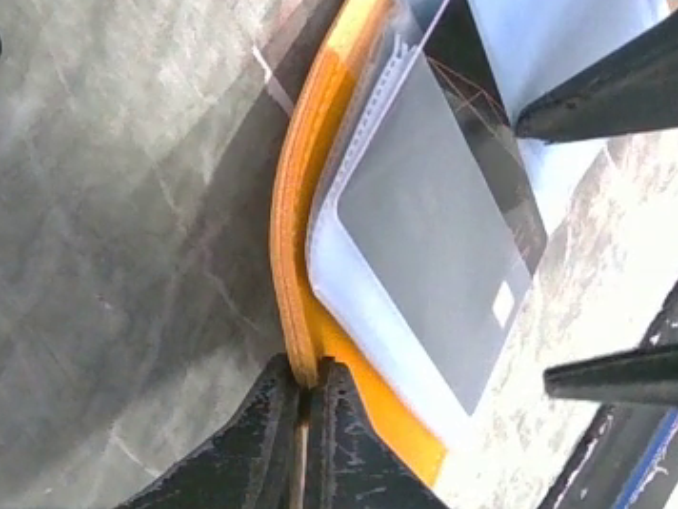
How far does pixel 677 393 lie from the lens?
0.514 ft

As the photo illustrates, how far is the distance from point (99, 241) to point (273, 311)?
0.044 meters

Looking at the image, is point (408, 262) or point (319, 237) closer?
point (319, 237)

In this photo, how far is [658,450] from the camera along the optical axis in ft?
1.196

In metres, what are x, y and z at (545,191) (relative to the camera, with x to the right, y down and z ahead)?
(0.052, -0.016, 0.205)

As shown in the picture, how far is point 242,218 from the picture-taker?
6.05 inches

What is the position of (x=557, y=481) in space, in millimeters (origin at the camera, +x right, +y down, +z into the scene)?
(81, 85, 303)

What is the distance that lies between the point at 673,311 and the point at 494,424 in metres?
0.125

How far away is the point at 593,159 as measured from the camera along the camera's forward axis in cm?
22.5

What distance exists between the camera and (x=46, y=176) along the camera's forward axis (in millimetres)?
123

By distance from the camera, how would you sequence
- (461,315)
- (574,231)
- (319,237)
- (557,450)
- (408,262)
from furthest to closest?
(557,450) → (574,231) → (461,315) → (408,262) → (319,237)

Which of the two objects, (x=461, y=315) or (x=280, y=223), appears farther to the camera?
(x=461, y=315)

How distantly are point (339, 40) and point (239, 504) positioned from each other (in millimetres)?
92

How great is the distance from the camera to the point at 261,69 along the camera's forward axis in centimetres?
14.6

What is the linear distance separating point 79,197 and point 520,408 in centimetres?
17.7

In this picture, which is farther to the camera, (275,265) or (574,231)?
(574,231)

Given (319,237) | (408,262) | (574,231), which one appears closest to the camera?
(319,237)

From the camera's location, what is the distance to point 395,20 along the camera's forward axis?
5.92 inches

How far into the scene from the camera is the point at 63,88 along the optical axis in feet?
0.397

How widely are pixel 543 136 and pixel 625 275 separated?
0.119m

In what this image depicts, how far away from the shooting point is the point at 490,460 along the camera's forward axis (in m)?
0.258

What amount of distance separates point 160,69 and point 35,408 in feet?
0.192

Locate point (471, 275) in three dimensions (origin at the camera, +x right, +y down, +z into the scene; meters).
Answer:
(0.029, 0.005, 0.181)
